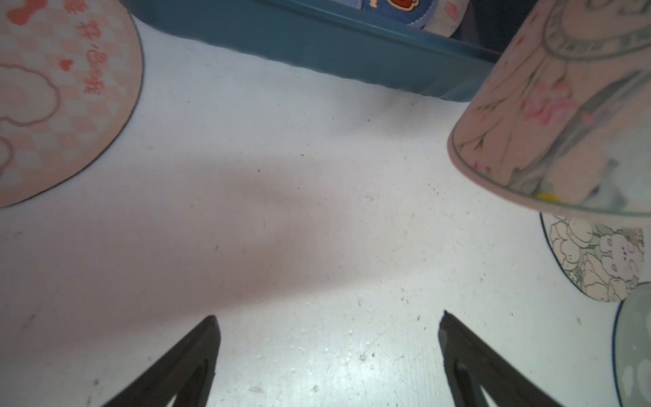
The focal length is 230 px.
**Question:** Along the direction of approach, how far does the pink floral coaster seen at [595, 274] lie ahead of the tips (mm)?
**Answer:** 127 mm

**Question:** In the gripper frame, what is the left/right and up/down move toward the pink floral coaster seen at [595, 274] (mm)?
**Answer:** 299 mm right and 95 mm down

